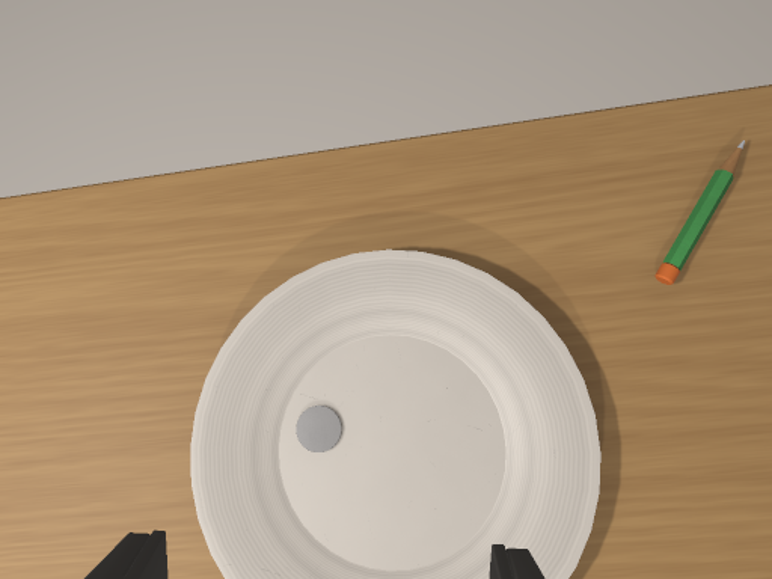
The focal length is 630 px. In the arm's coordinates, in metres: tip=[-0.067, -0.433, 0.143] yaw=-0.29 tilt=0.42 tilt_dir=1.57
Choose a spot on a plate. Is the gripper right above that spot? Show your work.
Plate: pixel (416, 435)
Where the gripper would land: (420, 461)
Offset right in the picture ≈ -0.002 m
Offset up in the picture ≈ 0.014 m
Picture right, in the arm's axes = (cos(yaw), sin(yaw)) = (cos(-0.29), sin(-0.29)) = (0.958, -0.286)
Picture up, in the arm's axes = (-sin(yaw), cos(yaw)) = (0.286, 0.958)
Move = offset right × picture right + offset up × picture up = -0.002 × (0.958, -0.286) + 0.014 × (0.286, 0.958) = (0.002, 0.014) m
New position = tip + move = (-0.067, -0.433) + (0.002, 0.014) = (-0.065, -0.419) m
Distance to move = √(0.002² + 0.014²) = 0.014 m
Lined up (within 0.02 m)? 0.014 < 0.02, so yes
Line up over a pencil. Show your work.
Pencil: pixel (698, 219)
Where the gripper would land: (420, 461)
Offset right in the picture ≈ 0.148 m
Offset up in the picture ≈ 0.135 m
Picture right, in the arm's axes = (cos(yaw), sin(yaw)) = (cos(-0.29), sin(-0.29)) = (0.958, -0.286)
Picture up, in the arm's axes = (-sin(yaw), cos(yaw)) = (0.286, 0.958)
Move = offset right × picture right + offset up × picture up = 0.148 × (0.958, -0.286) + 0.135 × (0.286, 0.958) = (0.180, 0.087) m
New position = tip + move = (-0.067, -0.433) + (0.180, 0.087) = (0.113, -0.346) m
Distance to move = √(0.180² + 0.087²) = 0.200 m
Lined up already (within 0.02 m)? 0.200 ≥ 0.02, so no
